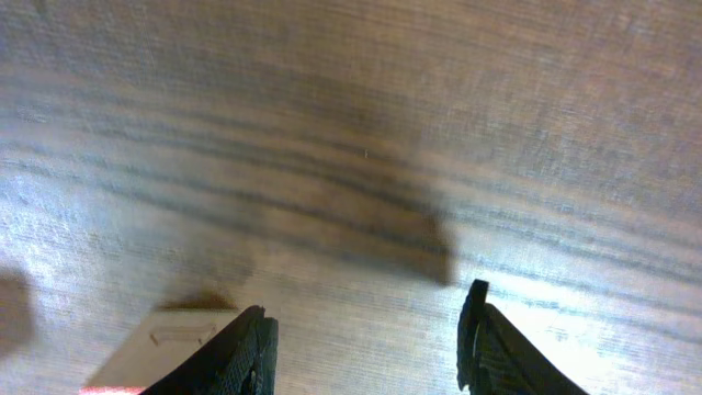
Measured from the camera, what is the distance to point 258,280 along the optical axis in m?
0.108

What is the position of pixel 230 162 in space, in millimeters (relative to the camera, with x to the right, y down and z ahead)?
(-32, -9, 97)

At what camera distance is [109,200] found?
101mm

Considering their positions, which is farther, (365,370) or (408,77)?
(365,370)

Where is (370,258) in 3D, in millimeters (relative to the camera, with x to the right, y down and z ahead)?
(7, 18, 106)

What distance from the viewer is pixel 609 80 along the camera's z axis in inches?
3.54

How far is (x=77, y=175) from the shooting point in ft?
0.323

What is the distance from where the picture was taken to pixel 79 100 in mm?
92

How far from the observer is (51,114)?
0.094m

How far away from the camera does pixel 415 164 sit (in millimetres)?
97

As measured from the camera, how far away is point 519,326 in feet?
0.370

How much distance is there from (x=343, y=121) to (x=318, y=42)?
0.067 ft

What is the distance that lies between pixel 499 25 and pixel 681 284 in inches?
3.82

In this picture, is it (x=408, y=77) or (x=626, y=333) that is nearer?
(x=408, y=77)

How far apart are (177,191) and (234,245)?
22 millimetres

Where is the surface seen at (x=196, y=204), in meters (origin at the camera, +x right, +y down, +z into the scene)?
(-0.043, 0.002, 0.101)

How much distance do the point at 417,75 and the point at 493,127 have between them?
25 mm

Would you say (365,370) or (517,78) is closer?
(517,78)

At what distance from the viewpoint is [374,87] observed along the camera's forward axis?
0.091 m

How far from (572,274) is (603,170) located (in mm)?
33
